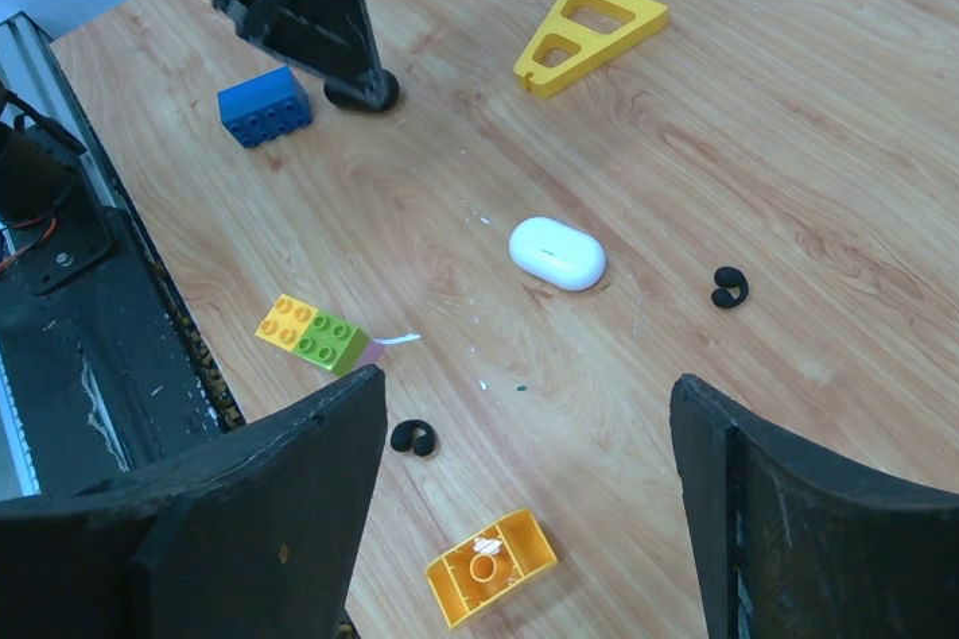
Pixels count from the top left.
When handing tools across in bottom-to-top image order, which of the yellow triangle or the small black earbud seen at 729,275 passes over first?
a) the yellow triangle
b) the small black earbud
b
Trimming the image upward from its lower edge, which of the yellow triangle or the small black earbud seen at 729,275 is the last to be trimmed off?
a) the small black earbud
b) the yellow triangle
b
